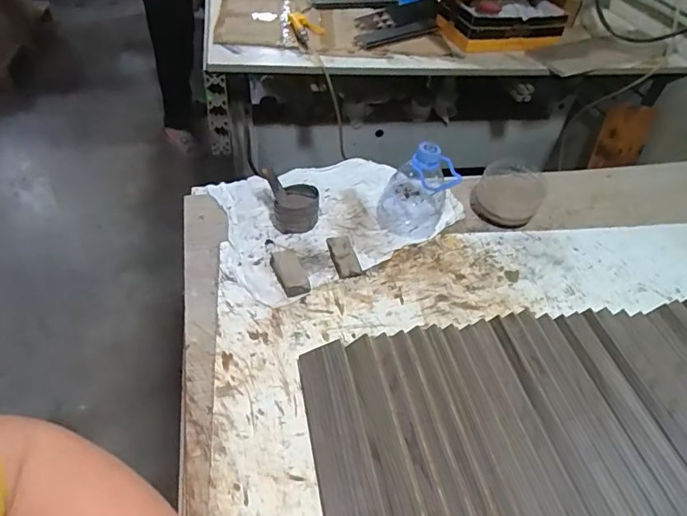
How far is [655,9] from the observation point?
4.692 feet

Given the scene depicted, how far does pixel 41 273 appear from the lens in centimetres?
195.5

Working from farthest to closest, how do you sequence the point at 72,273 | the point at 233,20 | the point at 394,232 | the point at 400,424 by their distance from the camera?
the point at 72,273, the point at 233,20, the point at 394,232, the point at 400,424

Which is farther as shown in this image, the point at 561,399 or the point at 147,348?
the point at 147,348

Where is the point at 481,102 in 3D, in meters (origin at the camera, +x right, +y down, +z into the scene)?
(0.489, -0.551, 1.728)

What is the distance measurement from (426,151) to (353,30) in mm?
947

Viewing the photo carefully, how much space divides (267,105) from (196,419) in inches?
60.40

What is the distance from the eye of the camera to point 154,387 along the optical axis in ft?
5.470

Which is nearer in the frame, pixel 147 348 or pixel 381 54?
pixel 381 54

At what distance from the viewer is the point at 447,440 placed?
18.38 inches

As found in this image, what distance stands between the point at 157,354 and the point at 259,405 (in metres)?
1.326

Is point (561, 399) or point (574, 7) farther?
point (574, 7)

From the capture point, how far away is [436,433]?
0.470 metres

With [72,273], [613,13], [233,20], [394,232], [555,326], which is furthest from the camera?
[72,273]

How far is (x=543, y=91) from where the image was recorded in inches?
71.09

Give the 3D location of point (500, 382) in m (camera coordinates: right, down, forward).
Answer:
(0.167, 0.133, 0.519)

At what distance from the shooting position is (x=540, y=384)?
522 mm

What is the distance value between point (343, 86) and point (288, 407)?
1.351 metres

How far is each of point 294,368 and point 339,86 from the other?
1294 millimetres

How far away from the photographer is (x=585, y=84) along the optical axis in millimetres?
1778

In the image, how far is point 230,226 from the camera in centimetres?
72.2

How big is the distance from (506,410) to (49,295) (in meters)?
1.893

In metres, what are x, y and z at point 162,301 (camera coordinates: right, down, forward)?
(-0.656, 0.157, 1.767)
